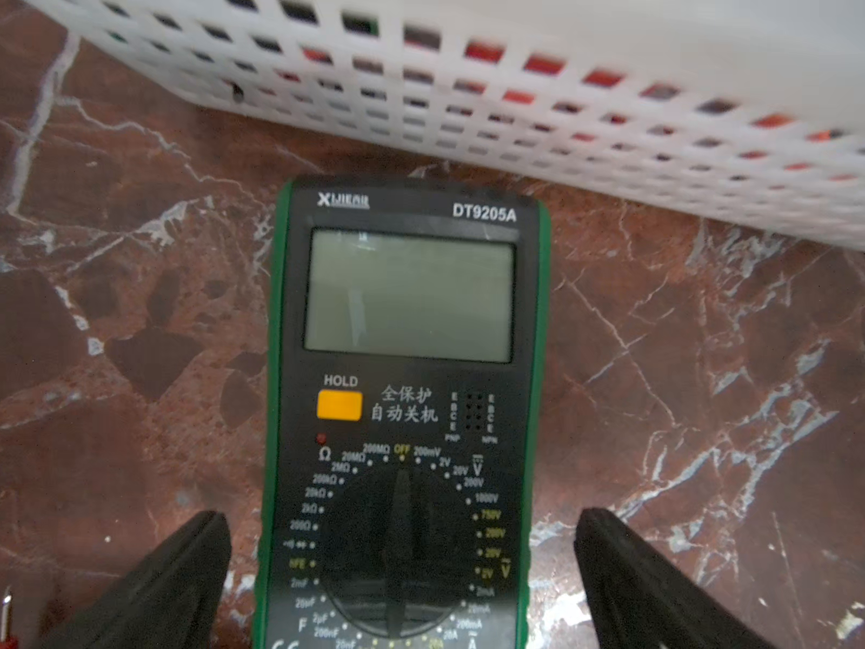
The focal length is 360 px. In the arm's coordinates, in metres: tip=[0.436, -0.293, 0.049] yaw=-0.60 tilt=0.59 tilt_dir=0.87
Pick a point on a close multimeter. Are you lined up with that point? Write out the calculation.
Close multimeter: pixel (409, 269)
Where the gripper would land: (400, 518)
Gap right in the image ≈ 0.004 m
Gap up in the image ≈ 0.067 m
Image right, in the arm's axes = (cos(yaw), sin(yaw)) = (cos(-0.60), sin(-0.60)) = (0.825, -0.565)
Image up, in the arm's axes = (-sin(yaw), cos(yaw)) = (0.565, 0.825)
Move = gap right × image right + gap up × image up = 0.004 × (0.825, -0.565) + 0.067 × (0.565, 0.825) = (0.041, 0.053) m
Goal = tip + move = (0.436, -0.293) + (0.041, 0.053) = (0.477, -0.240) m
Distance to move = √(0.041² + 0.053²) = 0.067 m
Lined up (within 0.02 m)? 0.067 ≥ 0.02, so no
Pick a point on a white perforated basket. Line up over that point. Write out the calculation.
White perforated basket: pixel (737, 111)
Where the gripper would land: (400, 518)
Gap right in the image ≈ 0.058 m
Gap up in the image ≈ 0.081 m
Image right, in the arm's axes = (cos(yaw), sin(yaw)) = (cos(-0.60), sin(-0.60)) = (0.825, -0.565)
Image up, in the arm's axes = (-sin(yaw), cos(yaw)) = (0.565, 0.825)
Move = gap right × image right + gap up × image up = 0.058 × (0.825, -0.565) + 0.081 × (0.565, 0.825) = (0.094, 0.034) m
Goal = tip + move = (0.436, -0.293) + (0.094, 0.034) = (0.530, -0.259) m
Distance to move = √(0.094² + 0.034²) = 0.100 m
Lined up to begin with (within 0.02 m)? 0.100 ≥ 0.02, so no
